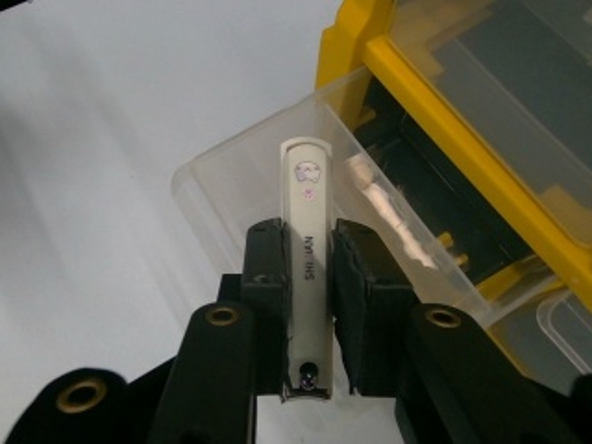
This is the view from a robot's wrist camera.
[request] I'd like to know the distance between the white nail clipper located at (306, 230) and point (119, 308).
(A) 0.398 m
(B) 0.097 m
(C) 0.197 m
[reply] C
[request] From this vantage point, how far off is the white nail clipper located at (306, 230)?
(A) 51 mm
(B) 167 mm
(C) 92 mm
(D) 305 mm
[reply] C
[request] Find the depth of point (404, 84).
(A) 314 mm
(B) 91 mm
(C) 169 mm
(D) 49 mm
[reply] C
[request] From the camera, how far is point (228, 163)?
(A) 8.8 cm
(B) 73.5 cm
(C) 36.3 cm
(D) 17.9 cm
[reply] D
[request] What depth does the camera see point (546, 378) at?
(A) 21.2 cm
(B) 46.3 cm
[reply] A
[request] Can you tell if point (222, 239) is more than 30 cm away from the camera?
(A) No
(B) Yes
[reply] A
